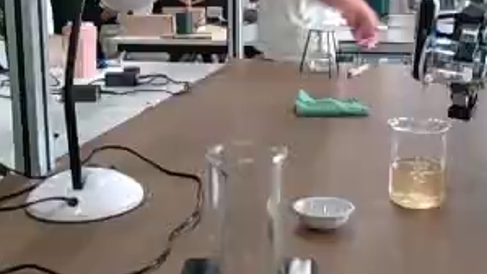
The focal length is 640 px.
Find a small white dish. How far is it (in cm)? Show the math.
Location: (318, 212)
Edge pixels: (297, 214), (350, 214)
Size in the image = 350 - 297 = 53 px
Actual size ≈ 5.8 cm
Distance from the camera = focal length * actual size / size in the image = 640 * 5.8 / 53 = 70.0 cm
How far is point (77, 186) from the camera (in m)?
0.748
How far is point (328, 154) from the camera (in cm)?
98.9
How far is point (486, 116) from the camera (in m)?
1.254
